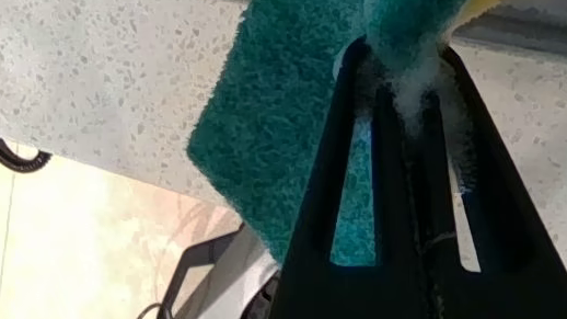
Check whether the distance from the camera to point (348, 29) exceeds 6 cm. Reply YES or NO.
YES.
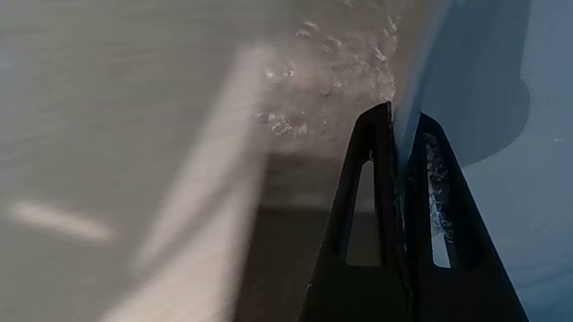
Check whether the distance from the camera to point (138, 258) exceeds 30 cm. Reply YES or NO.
NO.
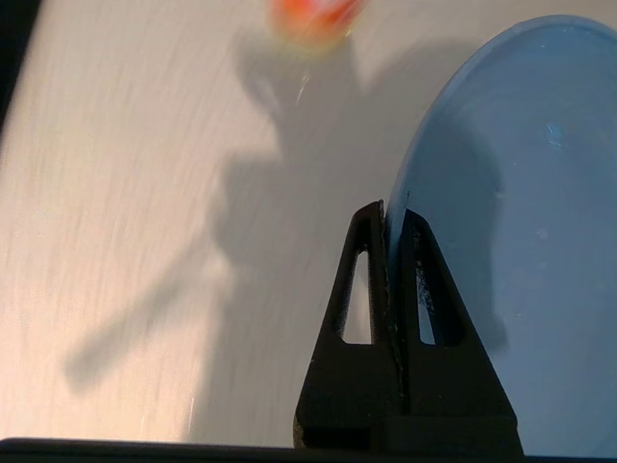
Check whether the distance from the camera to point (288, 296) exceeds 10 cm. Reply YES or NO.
YES.
